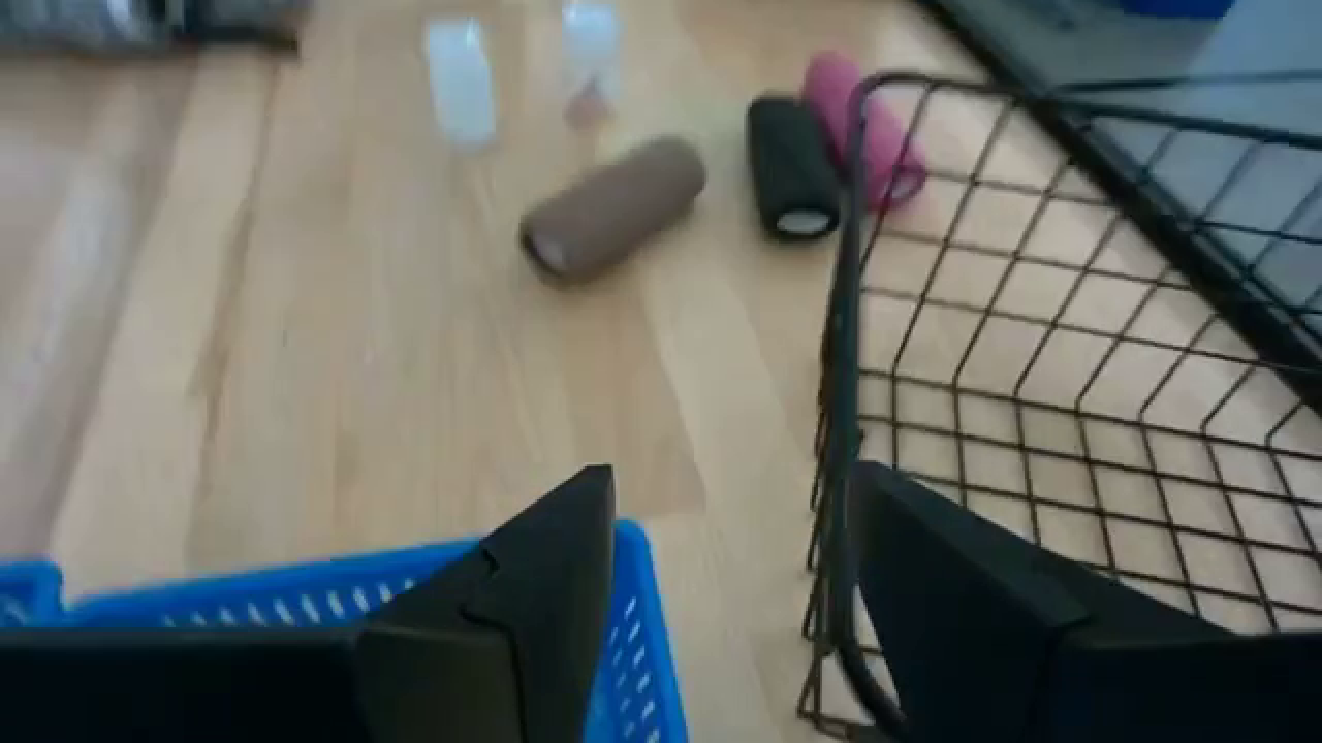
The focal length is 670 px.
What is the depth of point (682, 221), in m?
0.364
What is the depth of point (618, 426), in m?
0.281
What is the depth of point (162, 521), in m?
0.241
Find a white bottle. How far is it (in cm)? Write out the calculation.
Location: (457, 54)
Endpoints: (433, 88), (490, 79)
Apparent span = sqrt((490 - 433)**2 + (88 - 79)**2) = 58 px
Actual span ~ 3.1 cm
Distance = focal length * actual span / apparent span = 670 * 3.1 / 58 = 35.8 cm
